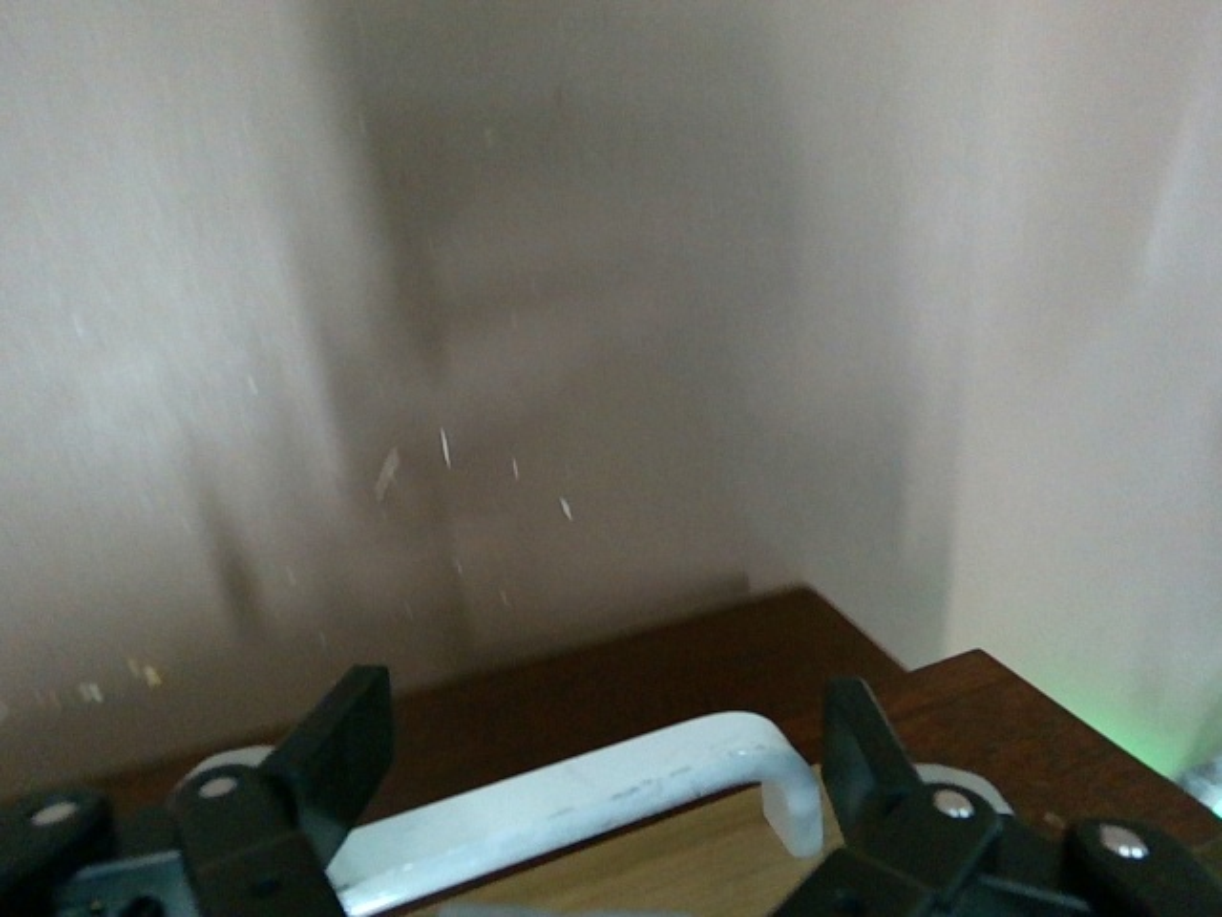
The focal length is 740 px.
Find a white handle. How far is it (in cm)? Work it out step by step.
Pixel: (611, 791)
Edge pixels: (344, 842), (814, 779)
Size in the image = sqrt((814 - 344)^2 + (842 - 779)^2) = 474 px
Actual size ≈ 8.9 cm
Distance from the camera = focal length * actual size / size in the image = 740 * 8.9 / 474 = 13.9 cm
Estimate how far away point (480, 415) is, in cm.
25.7
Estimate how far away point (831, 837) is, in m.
0.180
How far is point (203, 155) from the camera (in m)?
0.208
